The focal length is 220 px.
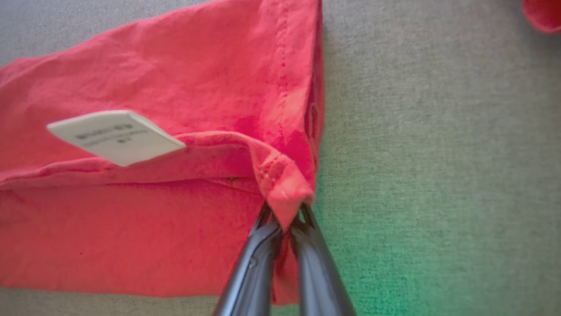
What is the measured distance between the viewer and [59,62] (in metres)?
0.123

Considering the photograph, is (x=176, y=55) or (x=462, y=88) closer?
(x=462, y=88)

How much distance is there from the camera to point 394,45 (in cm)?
10.0

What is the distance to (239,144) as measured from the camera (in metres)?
0.091

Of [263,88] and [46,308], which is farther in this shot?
[46,308]

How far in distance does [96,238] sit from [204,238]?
67mm

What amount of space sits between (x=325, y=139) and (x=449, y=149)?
5.1 centimetres

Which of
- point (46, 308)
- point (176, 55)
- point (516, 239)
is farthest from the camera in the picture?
point (46, 308)

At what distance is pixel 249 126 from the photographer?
0.101 m

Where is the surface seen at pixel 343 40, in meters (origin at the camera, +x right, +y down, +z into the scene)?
(0.031, -0.057, 0.106)

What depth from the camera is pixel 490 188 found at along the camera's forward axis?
0.085 metres

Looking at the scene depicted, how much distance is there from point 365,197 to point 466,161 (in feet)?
0.139

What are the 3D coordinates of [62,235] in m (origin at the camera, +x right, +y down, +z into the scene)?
(-0.128, 0.045, 0.125)

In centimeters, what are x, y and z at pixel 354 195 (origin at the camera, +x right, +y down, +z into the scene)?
(3.3, 1.6, 9.8)

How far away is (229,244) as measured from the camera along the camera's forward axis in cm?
10.3

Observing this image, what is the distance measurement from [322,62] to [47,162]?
16.5 cm

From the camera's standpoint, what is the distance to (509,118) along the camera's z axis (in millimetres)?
85

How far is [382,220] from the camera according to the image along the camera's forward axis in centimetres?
9.4

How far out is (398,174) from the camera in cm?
9.4

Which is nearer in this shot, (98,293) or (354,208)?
(354,208)

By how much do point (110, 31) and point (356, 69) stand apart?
0.434 feet

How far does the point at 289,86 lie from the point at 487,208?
9.3cm

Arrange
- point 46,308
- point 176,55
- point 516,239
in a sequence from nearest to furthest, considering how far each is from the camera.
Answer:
point 516,239 < point 176,55 < point 46,308
